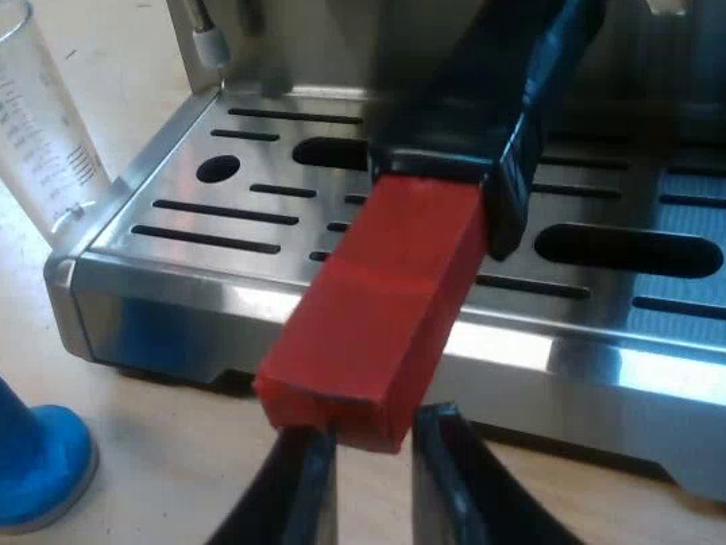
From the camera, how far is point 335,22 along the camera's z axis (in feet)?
1.124

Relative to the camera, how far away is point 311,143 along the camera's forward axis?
1.130 ft

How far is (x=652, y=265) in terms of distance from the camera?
10.55 inches

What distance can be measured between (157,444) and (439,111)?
215 millimetres

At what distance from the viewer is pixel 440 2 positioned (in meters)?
0.317

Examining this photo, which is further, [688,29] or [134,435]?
[134,435]

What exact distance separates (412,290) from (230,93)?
0.280 meters

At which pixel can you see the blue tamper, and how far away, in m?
(3, 444), 0.289 m

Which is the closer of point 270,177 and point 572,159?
point 572,159

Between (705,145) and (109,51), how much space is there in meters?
0.417

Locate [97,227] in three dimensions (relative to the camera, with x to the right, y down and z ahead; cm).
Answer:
(-10.6, -1.8, 33.1)

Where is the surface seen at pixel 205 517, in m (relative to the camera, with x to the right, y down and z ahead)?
(-0.056, 0.087, 0.291)

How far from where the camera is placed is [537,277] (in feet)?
0.862

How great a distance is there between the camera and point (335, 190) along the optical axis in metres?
0.316

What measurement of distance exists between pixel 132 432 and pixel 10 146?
0.140 metres

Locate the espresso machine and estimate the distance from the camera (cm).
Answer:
(671, 73), 30.0 cm

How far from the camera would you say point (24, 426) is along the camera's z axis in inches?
11.60

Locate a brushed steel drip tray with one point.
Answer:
(185,242)

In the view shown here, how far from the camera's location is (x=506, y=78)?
0.507 feet

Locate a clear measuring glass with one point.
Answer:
[16, 107]
